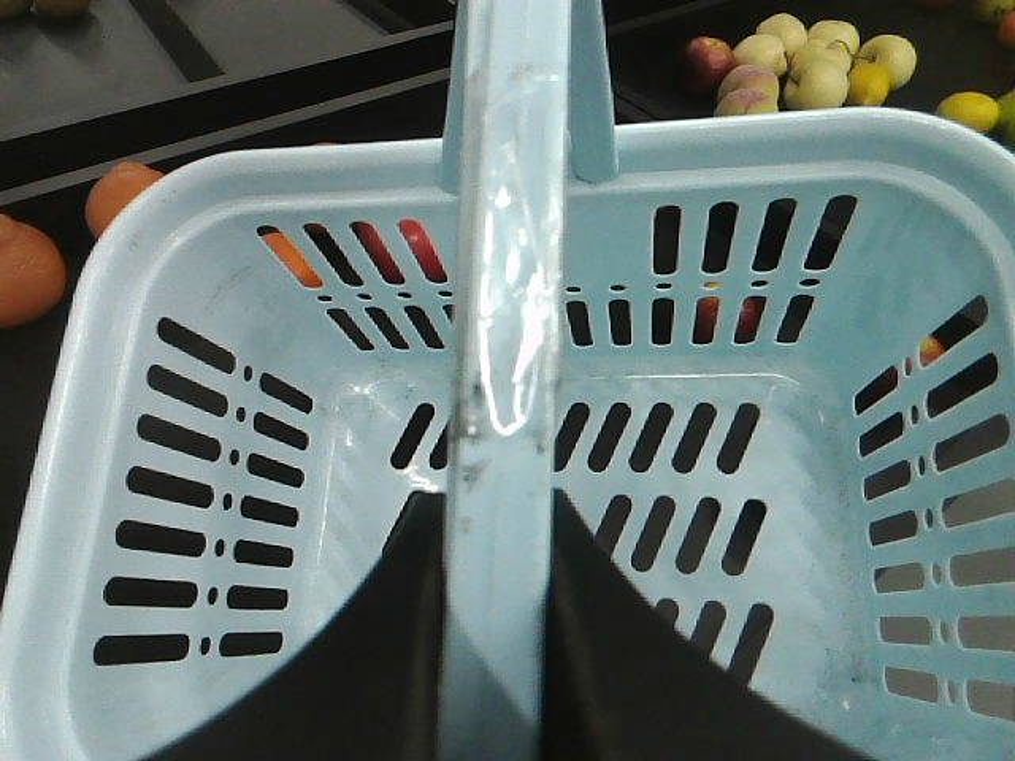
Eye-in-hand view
The way the apple must go, vertically in the frame, to land at the basket @ (795,479) is down.
To bring the apple to the horizontal middle of the image, push it to the left.
Pushing the apple to the basket @ (795,479) moves it, in depth from the camera, closer
to get centred horizontally in the frame, the basket @ (795,479) needs to go left.
